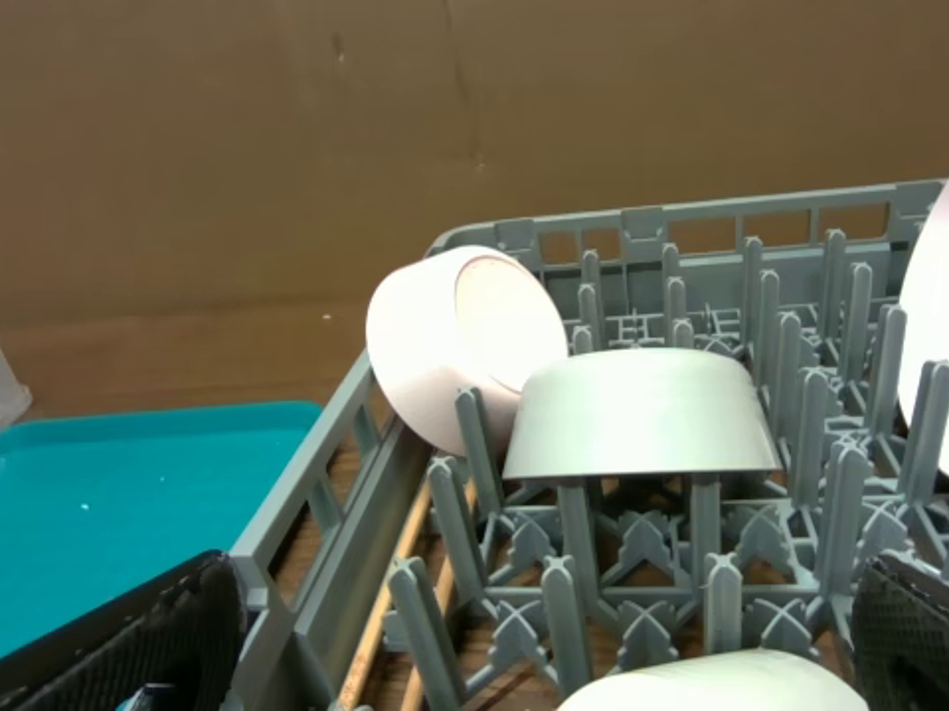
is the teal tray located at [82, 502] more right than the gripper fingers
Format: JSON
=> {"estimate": false}
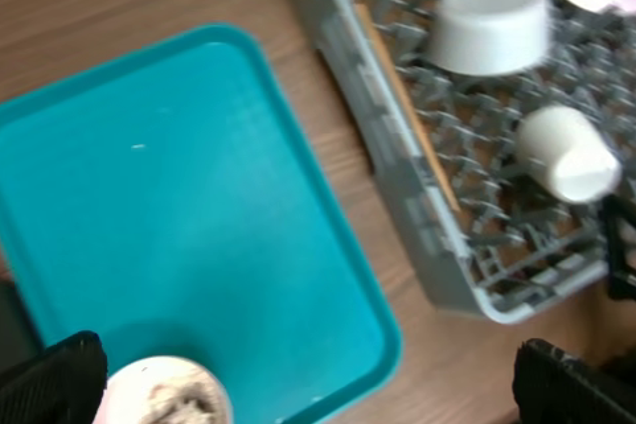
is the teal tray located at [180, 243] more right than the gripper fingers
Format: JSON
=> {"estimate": false}
